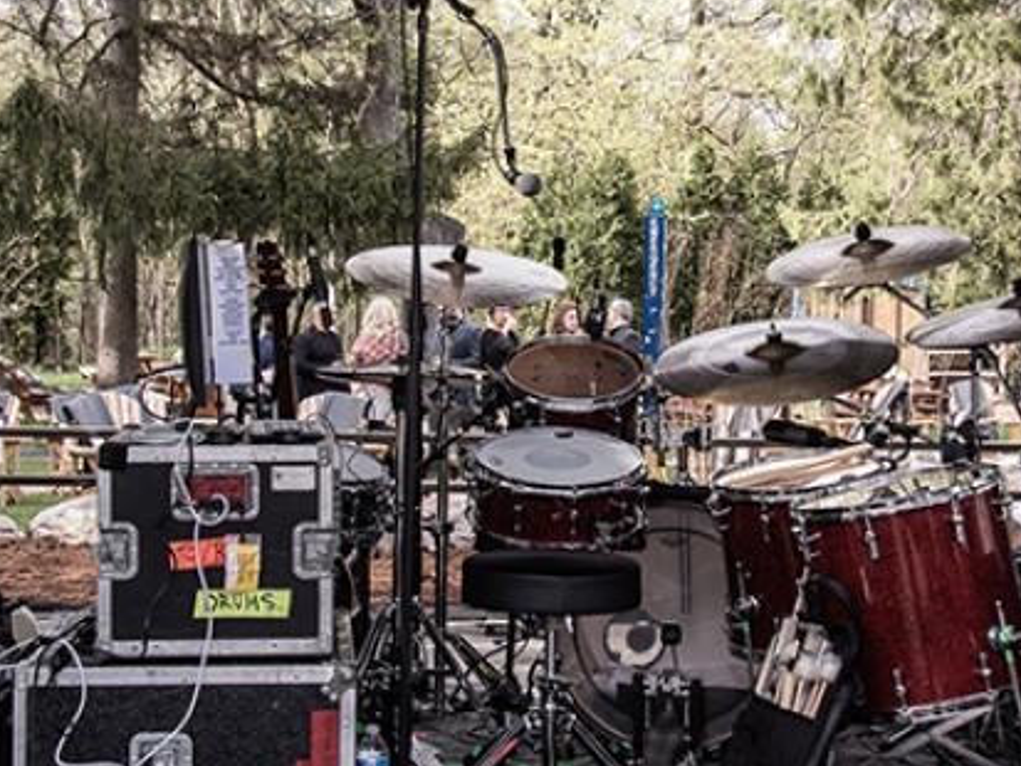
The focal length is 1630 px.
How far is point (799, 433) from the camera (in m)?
5.121
